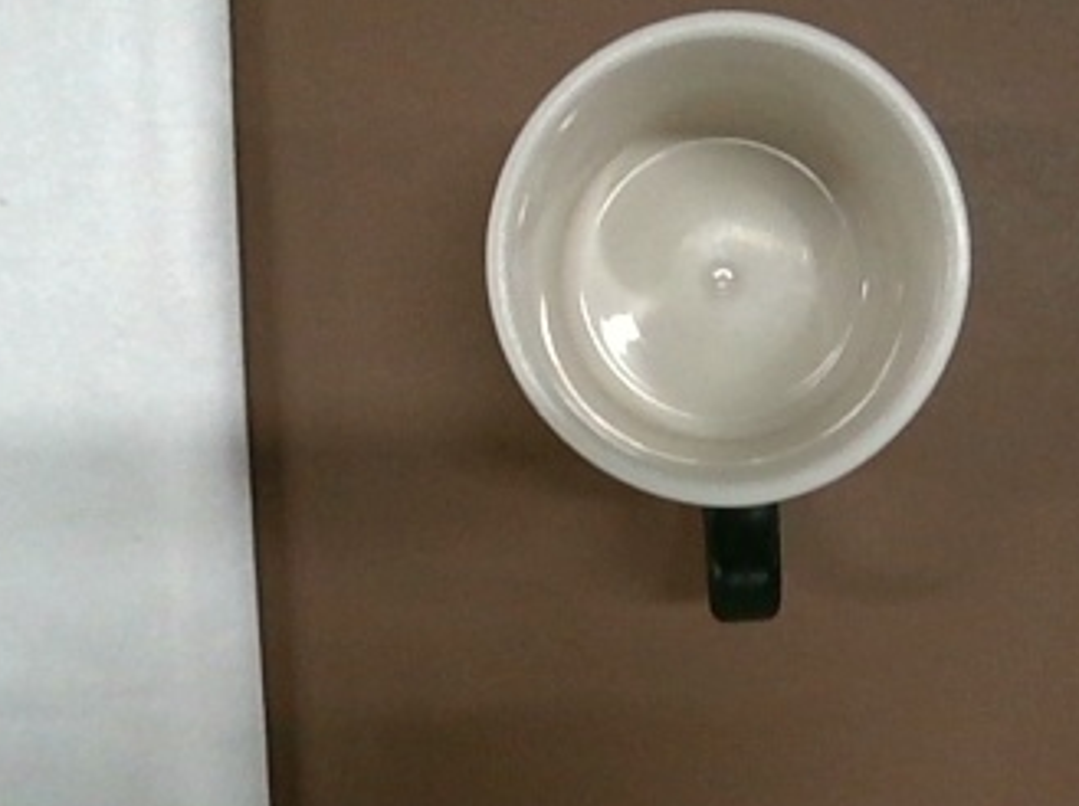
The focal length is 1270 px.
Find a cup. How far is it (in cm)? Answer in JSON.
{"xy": [729, 260], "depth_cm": 32.6}
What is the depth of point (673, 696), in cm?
34.8
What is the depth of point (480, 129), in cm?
32.6
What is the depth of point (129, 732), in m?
0.351
